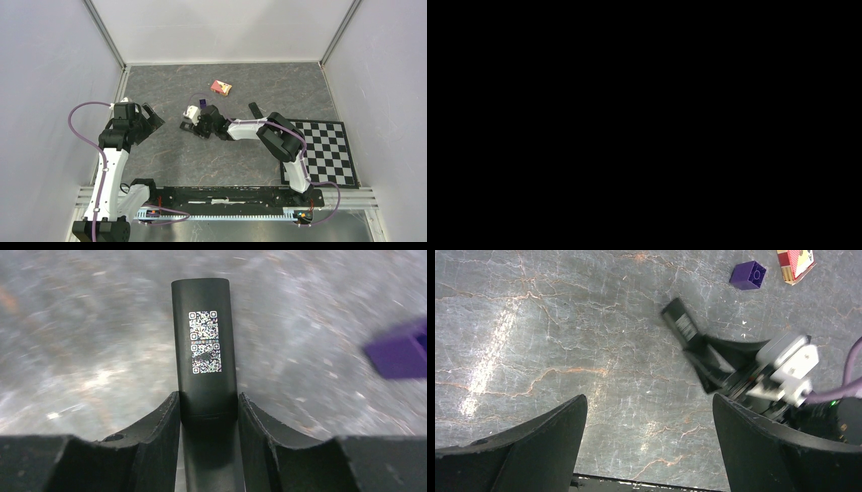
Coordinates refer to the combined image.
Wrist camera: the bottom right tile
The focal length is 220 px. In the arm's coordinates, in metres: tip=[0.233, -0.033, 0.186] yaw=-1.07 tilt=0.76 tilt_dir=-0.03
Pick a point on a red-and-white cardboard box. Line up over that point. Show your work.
Red-and-white cardboard box: pixel (793, 263)
Spot straight below the gripper: (595, 357)
Error right in the image ≈ 0.371 m
Error up in the image ≈ 0.150 m
Image right, in the arm's axes = (cos(yaw), sin(yaw)) = (cos(-1.07), sin(-1.07)) = (0.480, -0.877)
Image up, in the arm's axes = (-sin(yaw), cos(yaw)) = (0.877, 0.480)
Move = error right · image right + error up · image up = 0.371 · (0.480, -0.877) + 0.150 · (0.877, 0.480) = (0.310, -0.253) m
Goal = tip + move = (0.233, -0.033) + (0.310, -0.253) = (0.543, -0.286) m
Distance to move = √(0.310² + (-0.253)²) = 0.400 m
Lined up before the move (within 0.02 m)? 0.400 ≥ 0.02, so no
